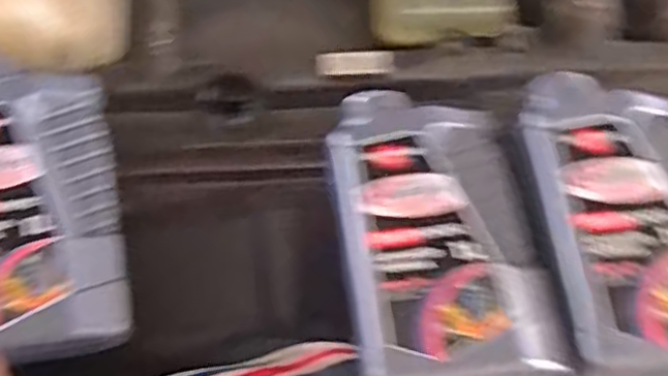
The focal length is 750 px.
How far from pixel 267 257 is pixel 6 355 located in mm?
191

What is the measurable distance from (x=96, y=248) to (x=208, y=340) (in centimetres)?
10.5

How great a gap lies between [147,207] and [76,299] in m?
0.12

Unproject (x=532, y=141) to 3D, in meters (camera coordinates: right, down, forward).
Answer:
(0.132, -0.031, 0.517)

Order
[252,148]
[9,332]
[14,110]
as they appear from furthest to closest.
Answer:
[252,148], [14,110], [9,332]

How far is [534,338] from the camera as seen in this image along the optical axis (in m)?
0.45

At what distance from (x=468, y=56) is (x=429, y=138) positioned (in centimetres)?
12.3

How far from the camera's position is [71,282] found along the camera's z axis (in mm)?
465

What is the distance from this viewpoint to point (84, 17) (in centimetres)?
60.8

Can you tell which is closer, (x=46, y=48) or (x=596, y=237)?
(x=596, y=237)

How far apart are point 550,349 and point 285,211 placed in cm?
21.2

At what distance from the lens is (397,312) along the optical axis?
1.481 ft

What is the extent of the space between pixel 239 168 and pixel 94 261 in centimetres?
13.8

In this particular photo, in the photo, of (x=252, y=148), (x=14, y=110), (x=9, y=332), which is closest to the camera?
(x=9, y=332)

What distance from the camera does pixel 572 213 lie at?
0.49m

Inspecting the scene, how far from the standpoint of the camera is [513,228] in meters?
0.50

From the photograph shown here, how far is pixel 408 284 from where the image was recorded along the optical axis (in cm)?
45.9

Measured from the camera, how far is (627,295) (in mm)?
457

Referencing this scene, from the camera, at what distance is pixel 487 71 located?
0.60m

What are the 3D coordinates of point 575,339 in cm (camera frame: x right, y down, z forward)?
(14.4, 9.1, 45.1)

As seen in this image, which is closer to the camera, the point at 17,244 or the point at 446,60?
the point at 17,244

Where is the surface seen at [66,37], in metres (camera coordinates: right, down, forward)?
(-0.217, -0.122, 0.606)
